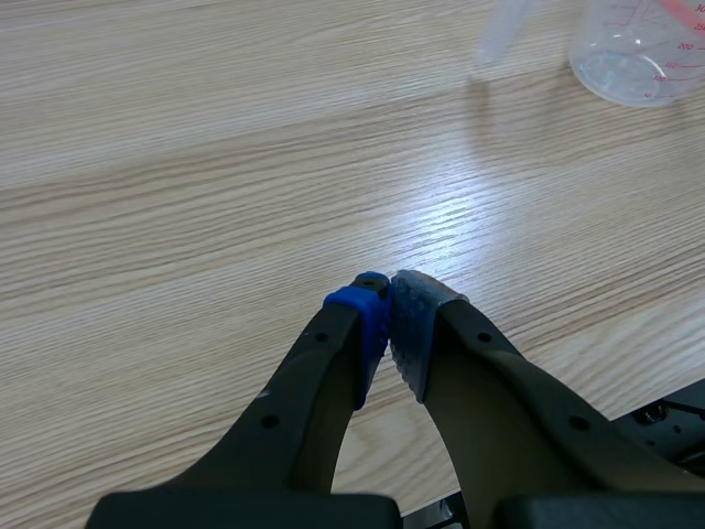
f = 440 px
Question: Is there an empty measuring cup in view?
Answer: Yes

